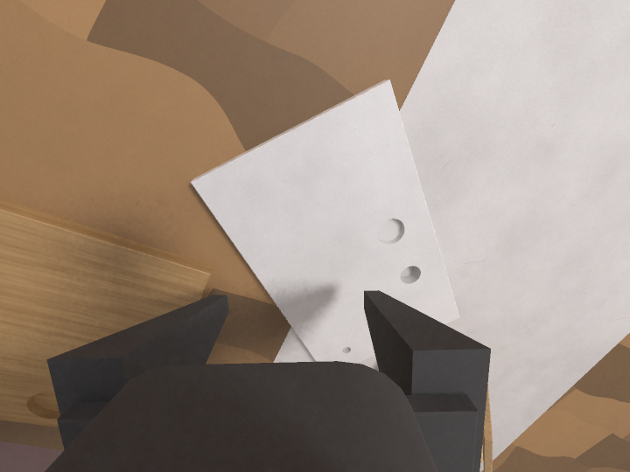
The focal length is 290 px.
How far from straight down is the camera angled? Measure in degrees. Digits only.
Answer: 27
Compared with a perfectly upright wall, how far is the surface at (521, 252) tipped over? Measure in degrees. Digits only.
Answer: 90
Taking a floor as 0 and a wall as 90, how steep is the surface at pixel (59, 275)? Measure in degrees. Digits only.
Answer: 0
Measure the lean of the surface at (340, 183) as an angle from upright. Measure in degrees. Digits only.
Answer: 90
